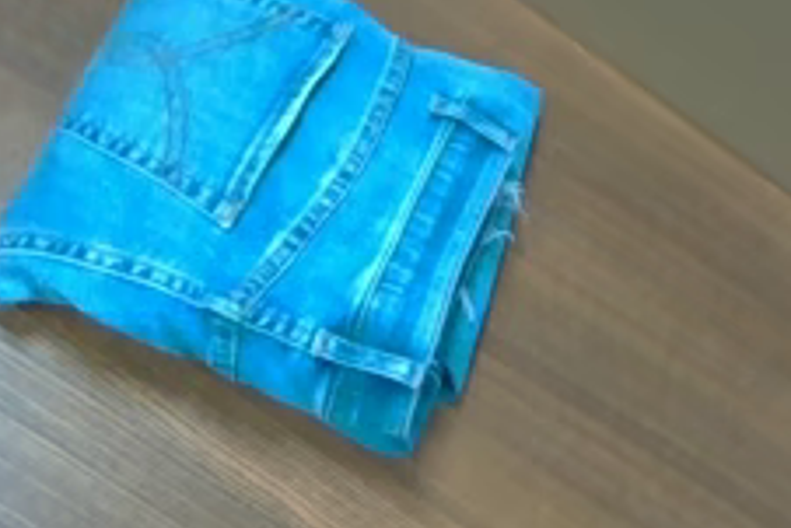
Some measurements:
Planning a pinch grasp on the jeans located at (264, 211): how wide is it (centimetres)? 23 centimetres.
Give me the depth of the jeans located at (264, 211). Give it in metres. 0.54 metres.
